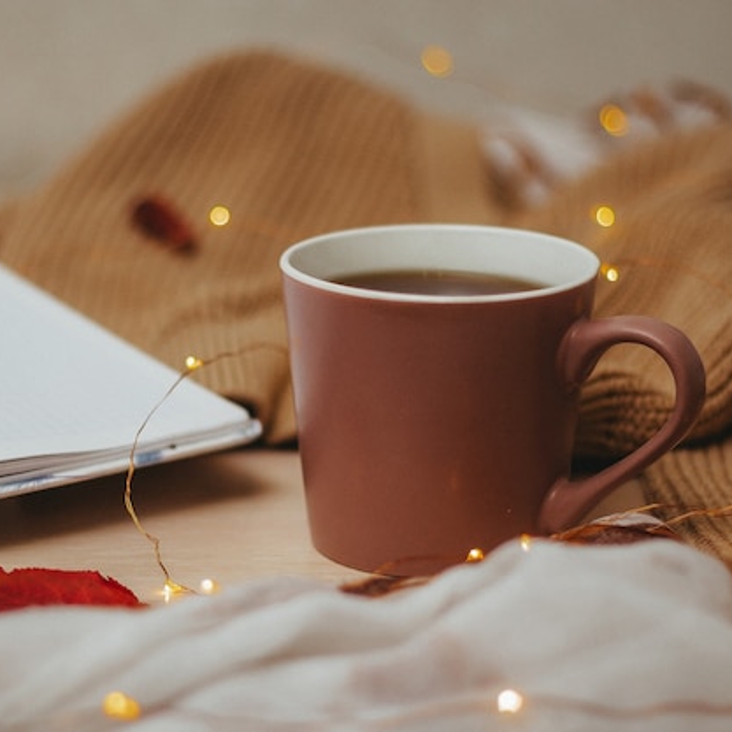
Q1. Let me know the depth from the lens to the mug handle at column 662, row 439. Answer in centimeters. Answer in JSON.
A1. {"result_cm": 45.3}

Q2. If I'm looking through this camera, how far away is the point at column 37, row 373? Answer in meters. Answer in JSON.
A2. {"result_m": 0.545}

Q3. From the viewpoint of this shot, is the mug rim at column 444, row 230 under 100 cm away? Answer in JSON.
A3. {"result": true}

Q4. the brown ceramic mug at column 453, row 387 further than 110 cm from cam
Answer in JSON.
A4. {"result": false}

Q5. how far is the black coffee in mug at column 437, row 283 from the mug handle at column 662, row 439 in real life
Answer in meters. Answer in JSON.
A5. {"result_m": 0.090}

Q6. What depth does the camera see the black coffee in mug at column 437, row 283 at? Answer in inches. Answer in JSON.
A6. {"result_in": 20.1}

